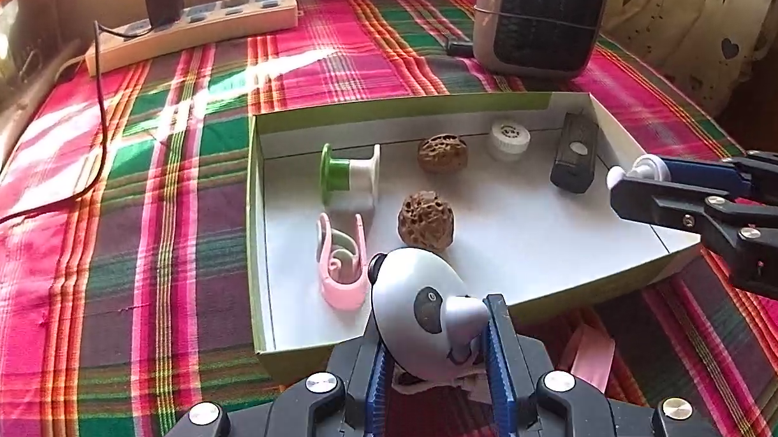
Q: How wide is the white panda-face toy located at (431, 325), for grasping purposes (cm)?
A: 4.1 cm
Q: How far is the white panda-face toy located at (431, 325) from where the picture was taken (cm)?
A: 9.8 cm
